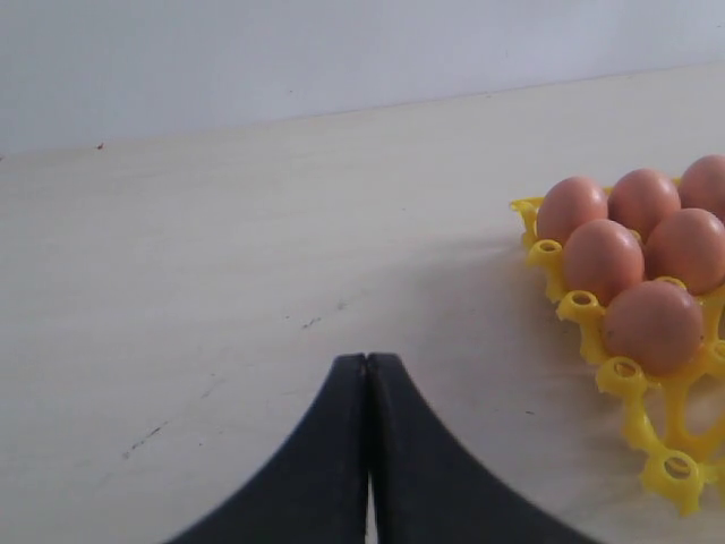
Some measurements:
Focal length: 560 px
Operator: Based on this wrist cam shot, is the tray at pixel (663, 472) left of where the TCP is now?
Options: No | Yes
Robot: No
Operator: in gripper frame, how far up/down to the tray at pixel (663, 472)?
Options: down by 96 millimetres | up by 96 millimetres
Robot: down by 96 millimetres
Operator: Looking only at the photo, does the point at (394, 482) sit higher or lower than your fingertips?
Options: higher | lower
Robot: lower
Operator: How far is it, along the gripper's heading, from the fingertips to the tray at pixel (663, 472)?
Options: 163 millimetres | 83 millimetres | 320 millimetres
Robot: 83 millimetres
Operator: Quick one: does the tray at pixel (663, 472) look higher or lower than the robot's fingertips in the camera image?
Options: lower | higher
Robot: lower
